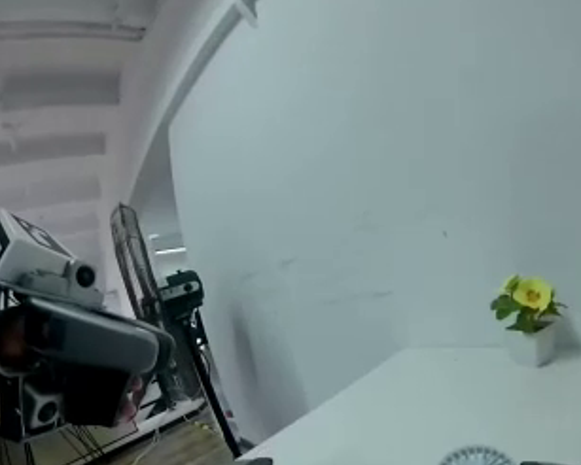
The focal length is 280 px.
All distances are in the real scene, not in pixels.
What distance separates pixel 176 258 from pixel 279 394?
10.410ft

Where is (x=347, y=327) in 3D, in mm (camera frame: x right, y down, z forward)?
(148, 260, 752)

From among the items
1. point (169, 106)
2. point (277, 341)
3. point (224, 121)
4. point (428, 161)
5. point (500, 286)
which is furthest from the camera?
point (169, 106)

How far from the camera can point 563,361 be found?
0.909 ft

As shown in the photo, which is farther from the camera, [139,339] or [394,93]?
[394,93]

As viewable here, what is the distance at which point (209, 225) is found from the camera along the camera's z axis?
4.613 ft

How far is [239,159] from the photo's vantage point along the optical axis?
1.15m

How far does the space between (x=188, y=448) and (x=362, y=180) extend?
7.964 ft

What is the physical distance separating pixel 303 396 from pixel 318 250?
560 millimetres

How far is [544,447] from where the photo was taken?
153 mm

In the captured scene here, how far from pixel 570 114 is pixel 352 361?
0.77m

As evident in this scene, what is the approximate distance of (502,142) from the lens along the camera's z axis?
43.0 centimetres

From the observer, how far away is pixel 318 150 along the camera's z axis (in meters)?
0.81

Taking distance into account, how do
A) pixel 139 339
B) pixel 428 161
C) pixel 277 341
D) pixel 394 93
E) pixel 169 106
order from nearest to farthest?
1. pixel 139 339
2. pixel 428 161
3. pixel 394 93
4. pixel 277 341
5. pixel 169 106

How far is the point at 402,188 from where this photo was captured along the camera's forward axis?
0.60 meters

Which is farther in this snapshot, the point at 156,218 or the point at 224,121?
the point at 156,218

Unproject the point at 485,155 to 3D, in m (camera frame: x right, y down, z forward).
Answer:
(0.341, -0.163, 0.457)

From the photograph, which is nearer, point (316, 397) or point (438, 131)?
point (438, 131)

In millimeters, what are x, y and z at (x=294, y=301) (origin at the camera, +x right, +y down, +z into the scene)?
(7, 221, 933)

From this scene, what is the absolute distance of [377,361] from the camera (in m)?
0.67

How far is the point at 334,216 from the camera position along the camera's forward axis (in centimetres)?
76.8

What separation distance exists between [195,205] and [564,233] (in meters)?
1.49

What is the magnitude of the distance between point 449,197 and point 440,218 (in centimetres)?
4.7
